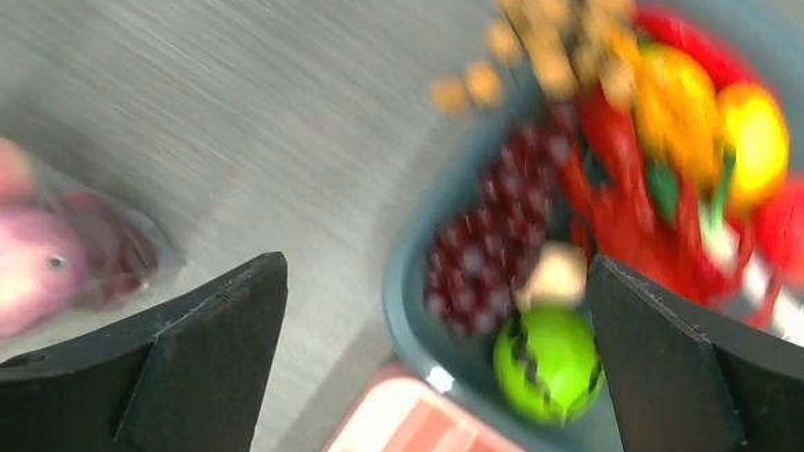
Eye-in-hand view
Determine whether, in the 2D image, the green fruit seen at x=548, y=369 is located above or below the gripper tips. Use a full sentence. The green fruit seen at x=548, y=369 appears below the gripper tips in the 2D image.
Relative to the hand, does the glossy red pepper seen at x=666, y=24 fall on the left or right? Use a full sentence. The glossy red pepper seen at x=666, y=24 lies to the gripper's right.
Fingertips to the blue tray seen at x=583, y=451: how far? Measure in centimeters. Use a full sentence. The blue tray seen at x=583, y=451 sits 30.4 cm from the gripper's fingertips.
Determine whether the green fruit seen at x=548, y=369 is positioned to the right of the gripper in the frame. Yes
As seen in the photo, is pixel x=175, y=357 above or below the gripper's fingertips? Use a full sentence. In the photo, pixel x=175, y=357 is below the gripper's fingertips.
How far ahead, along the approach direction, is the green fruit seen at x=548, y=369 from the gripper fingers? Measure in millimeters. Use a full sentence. Only counting the approach direction, the green fruit seen at x=548, y=369 is forward of the fingertip plane by 69 mm.
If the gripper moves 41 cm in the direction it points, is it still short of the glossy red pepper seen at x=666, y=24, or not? No
